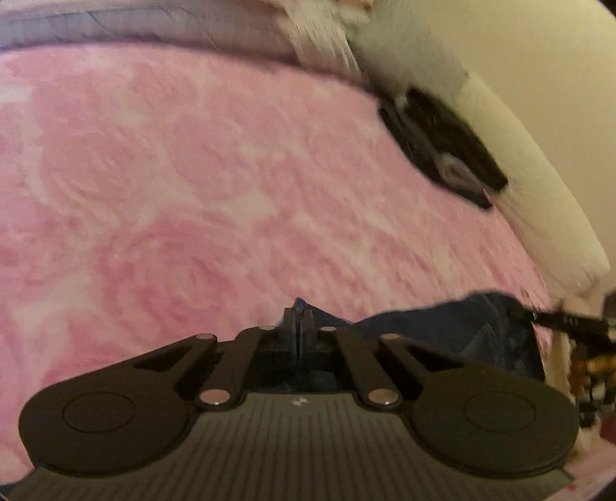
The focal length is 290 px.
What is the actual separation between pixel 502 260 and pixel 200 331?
570 mm

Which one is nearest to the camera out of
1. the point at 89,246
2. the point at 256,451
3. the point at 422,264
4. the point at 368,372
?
the point at 256,451

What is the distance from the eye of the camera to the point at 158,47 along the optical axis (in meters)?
0.323

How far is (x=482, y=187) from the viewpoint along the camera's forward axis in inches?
22.20

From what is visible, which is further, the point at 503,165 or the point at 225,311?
the point at 503,165

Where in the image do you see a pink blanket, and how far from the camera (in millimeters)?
(193, 185), 220 millimeters

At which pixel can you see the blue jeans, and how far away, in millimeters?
[443, 332], 200 millimeters

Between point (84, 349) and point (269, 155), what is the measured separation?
250 millimetres

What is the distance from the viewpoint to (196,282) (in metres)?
0.174

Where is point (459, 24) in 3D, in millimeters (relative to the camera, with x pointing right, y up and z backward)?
(718, 977, -840)

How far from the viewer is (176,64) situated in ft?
1.034

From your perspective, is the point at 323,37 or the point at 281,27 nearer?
the point at 281,27

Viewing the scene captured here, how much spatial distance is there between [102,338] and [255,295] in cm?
10.3

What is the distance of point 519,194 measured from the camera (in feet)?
2.180

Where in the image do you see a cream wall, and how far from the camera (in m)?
(520, 96), 0.722 m

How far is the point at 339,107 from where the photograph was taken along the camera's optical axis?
49.0cm

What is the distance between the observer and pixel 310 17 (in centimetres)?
47.0

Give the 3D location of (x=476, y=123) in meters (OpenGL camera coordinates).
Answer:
(0.583, 0.393, -0.748)

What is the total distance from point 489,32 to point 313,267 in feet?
4.286

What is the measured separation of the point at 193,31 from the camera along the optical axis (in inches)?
13.81
